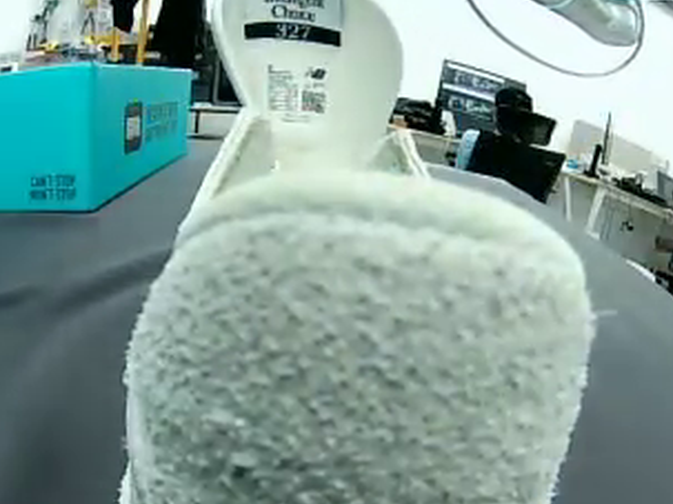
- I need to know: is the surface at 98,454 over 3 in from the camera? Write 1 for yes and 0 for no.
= 1
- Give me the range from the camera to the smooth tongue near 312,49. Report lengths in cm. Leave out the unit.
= 14.9
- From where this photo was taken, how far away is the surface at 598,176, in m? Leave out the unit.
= 2.972
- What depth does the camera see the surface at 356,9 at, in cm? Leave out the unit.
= 15.1
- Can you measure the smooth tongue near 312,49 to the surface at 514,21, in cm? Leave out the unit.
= 348.1
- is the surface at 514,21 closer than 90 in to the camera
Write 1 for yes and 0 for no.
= 0
